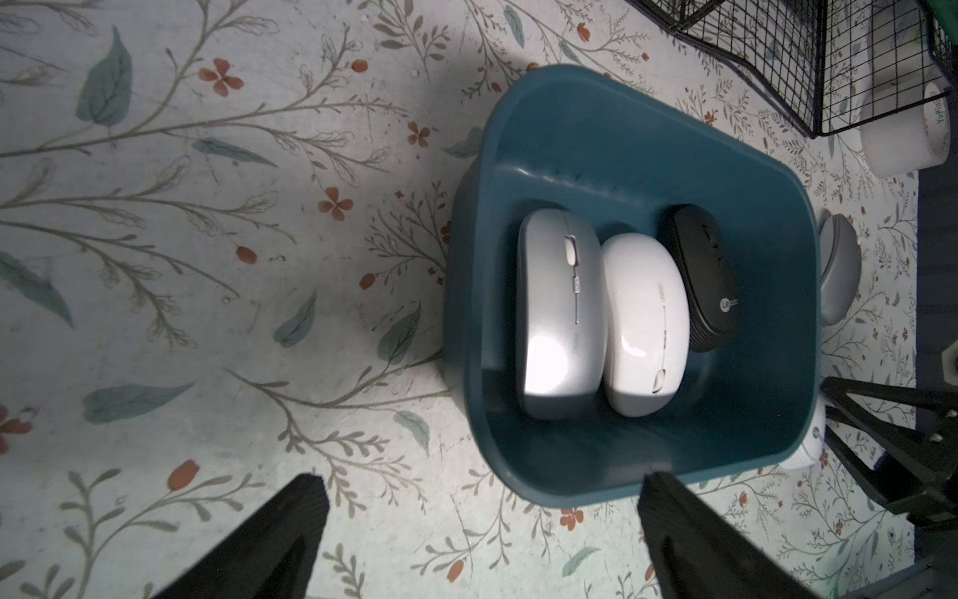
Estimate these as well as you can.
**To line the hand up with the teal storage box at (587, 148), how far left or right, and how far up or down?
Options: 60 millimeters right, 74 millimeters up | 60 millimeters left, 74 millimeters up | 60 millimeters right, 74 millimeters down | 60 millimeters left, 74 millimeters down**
60 millimeters right, 74 millimeters up

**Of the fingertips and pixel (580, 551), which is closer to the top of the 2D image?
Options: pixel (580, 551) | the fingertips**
the fingertips

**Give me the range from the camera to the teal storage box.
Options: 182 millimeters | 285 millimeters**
182 millimeters

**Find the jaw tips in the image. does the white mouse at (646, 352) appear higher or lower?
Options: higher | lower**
higher

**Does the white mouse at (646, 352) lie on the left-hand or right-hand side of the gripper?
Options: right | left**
right

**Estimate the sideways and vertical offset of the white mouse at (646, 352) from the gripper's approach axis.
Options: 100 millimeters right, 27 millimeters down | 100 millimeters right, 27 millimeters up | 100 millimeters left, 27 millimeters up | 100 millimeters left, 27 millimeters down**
100 millimeters right, 27 millimeters down

